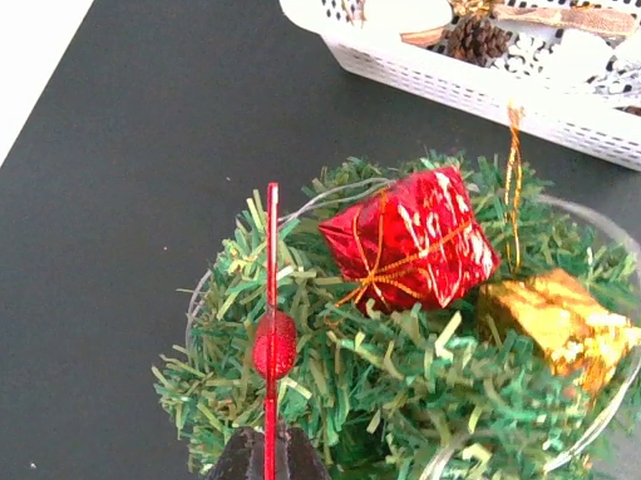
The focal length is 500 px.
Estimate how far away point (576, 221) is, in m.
0.39
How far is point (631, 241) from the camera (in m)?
0.37
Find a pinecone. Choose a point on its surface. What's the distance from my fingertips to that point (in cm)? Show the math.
Where the fingertips would meet: at (273, 453), depth: about 9.6 cm
Pinecone: at (476, 38), depth: about 40.4 cm
Forward = object depth - fingertip depth = 40.4 - 9.6 = 30.8 cm
Right of the fingertips: about 16.9 cm
Down from the fingertips: about -23.5 cm
Total distance = sqrt(forward^2 + right^2 + down^2) = sqrt(30.8^2 + 16.9^2 + (-23.5)^2) = 42.3 cm
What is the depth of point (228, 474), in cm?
7.1
